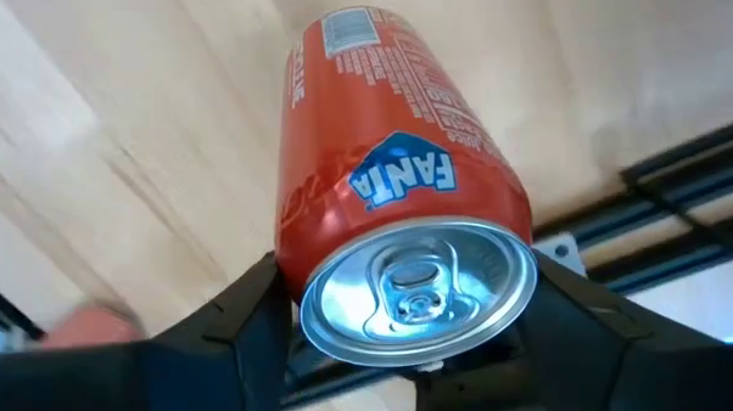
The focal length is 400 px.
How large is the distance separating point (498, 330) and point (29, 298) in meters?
0.394

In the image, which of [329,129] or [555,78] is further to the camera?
[555,78]

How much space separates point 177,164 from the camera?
0.888 feet

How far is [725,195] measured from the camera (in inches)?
9.96

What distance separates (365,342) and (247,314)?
38 mm

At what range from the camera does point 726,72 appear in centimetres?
23.6

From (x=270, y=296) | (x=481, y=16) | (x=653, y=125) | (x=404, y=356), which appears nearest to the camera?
(x=270, y=296)

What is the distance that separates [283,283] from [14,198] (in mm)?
310

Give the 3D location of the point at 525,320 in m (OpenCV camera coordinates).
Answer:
(0.036, 0.026, 0.090)

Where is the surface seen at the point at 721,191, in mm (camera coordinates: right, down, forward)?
(226, -9, 251)

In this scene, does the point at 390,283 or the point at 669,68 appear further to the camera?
the point at 669,68

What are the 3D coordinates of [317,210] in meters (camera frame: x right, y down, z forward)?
(-0.010, 0.001, 0.082)

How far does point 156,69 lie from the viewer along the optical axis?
244 millimetres

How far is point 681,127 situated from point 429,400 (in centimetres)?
23.0

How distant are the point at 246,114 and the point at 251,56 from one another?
36mm

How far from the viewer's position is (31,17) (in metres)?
0.233

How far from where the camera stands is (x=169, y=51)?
0.239 m

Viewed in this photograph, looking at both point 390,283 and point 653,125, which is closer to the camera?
point 390,283

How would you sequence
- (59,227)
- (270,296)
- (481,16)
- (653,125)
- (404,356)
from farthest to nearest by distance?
1. (59,227)
2. (653,125)
3. (481,16)
4. (404,356)
5. (270,296)

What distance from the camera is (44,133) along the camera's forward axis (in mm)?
263

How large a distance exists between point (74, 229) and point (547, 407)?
33.6 centimetres

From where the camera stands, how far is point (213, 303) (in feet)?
0.242

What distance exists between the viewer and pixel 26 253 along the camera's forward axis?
0.308 meters
